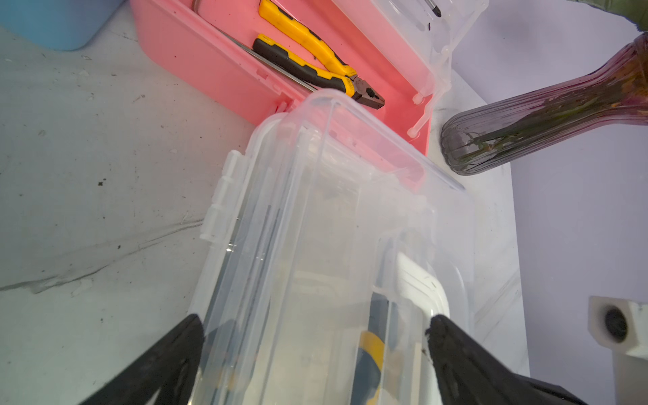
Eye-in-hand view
**Check the photo: how much farther is point (452, 157) than point (104, 332)?**
26.0 cm behind.

**Depth to point (134, 319), please.**
I'd say 14.9 cm.

**From the camera, how far is point (206, 55)?**
Approximately 14.6 cm.

**Which is the more distant of point (203, 62) and point (543, 234)?**
point (543, 234)

**depth from camera for point (468, 91)**
Roughly 51.7 cm from the viewpoint.

**how far is point (468, 91) from point (543, 234) in real life**
Around 37.4 cm.

